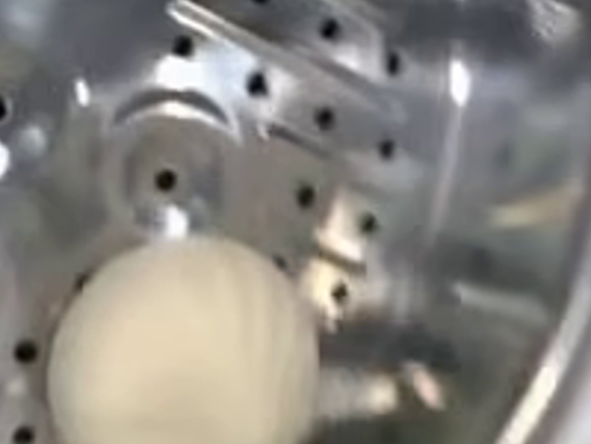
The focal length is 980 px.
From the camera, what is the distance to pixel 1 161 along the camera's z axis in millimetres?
234

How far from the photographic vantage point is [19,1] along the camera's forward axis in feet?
0.751

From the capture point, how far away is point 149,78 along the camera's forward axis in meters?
0.238

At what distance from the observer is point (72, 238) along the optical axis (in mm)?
245

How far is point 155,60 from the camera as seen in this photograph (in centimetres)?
23.8
